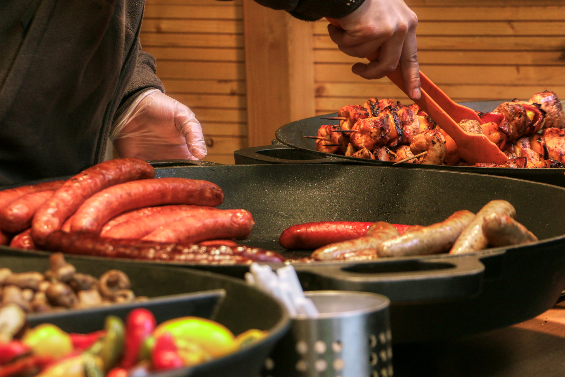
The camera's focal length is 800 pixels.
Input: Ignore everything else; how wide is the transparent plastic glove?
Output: 13.4 centimetres.
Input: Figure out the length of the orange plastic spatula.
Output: 27.7 centimetres.
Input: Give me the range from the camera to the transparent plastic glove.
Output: 123.0 centimetres.
